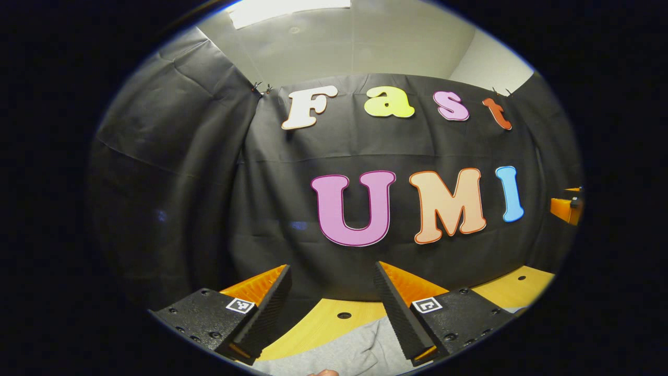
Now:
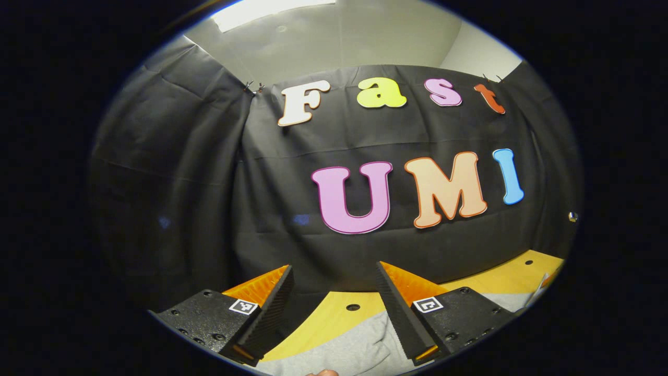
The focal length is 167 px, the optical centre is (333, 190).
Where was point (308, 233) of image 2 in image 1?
[304, 240]
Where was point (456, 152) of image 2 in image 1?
[461, 167]
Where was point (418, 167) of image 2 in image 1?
[423, 181]
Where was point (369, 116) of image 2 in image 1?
[375, 124]
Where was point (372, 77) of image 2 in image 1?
[381, 86]
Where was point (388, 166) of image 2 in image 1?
[391, 176]
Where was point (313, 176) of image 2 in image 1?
[313, 184]
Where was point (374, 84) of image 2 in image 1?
[383, 93]
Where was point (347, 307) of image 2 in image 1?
[339, 315]
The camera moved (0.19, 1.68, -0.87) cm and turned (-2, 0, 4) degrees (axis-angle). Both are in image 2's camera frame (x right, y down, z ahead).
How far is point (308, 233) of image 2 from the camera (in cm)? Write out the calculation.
In image 1: (304, 240)
Lens distortion: too large to triangulate
Estimated depth ≈ 68.6 cm
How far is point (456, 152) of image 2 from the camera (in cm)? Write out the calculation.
In image 1: (461, 167)
Lens distortion: too large to triangulate
Estimated depth ≈ 58.5 cm
